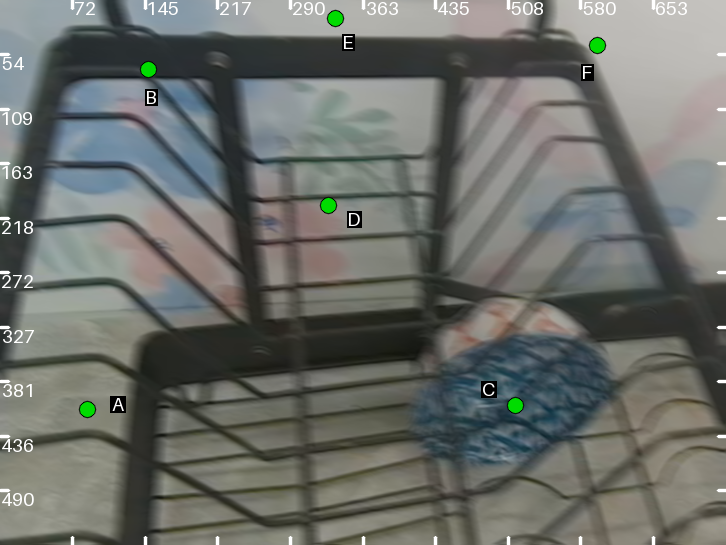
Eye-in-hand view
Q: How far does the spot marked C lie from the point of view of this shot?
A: 0.393 meters.
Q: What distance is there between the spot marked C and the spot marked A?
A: 0.263 meters.
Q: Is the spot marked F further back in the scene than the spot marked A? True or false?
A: False.
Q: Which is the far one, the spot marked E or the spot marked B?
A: The spot marked E.
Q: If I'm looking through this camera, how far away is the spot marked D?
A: 0.509 meters.
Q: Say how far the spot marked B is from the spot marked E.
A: 0.135 meters.
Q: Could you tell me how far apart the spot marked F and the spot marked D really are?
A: 0.197 meters.
